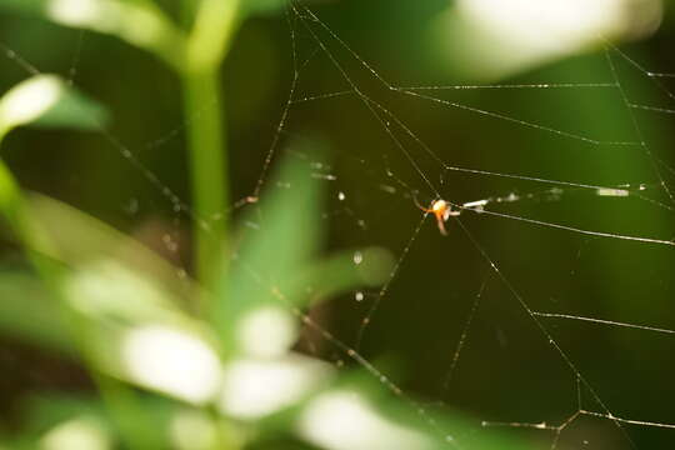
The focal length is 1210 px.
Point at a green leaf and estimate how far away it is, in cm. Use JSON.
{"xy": [284, 266], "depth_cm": 21.4}
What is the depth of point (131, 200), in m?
0.28
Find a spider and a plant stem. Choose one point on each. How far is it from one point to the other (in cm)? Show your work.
Spider: at (440, 213), depth ≈ 18.8 cm
Plant stem: at (206, 170), depth ≈ 20.2 cm
Offset across the image ≈ 3.8 cm
Depth offset = 20.2 - 18.8 = 1.4 cm
Straight-line distance = √(offset across the image² + depth offset²) = √(3.8² + 1.4²) = 4.0 cm
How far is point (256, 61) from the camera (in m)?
0.28
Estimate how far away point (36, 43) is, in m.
0.26
